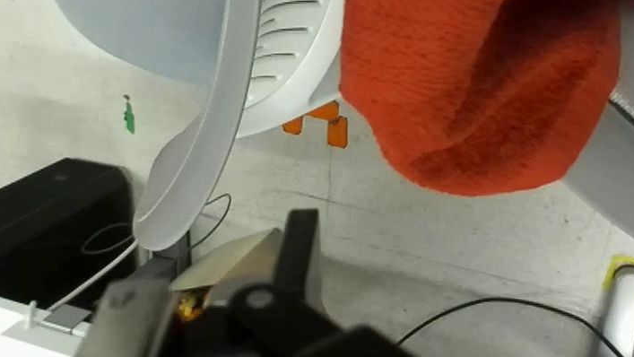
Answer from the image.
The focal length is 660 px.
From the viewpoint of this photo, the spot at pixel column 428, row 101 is 0.245 m away.
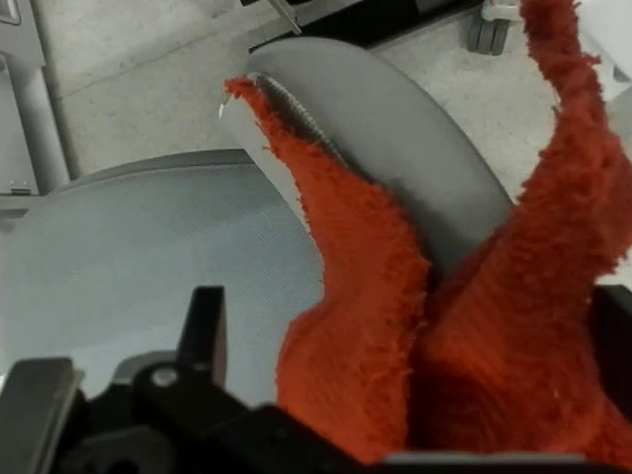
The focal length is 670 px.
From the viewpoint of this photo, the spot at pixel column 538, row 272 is 0.155 m away.
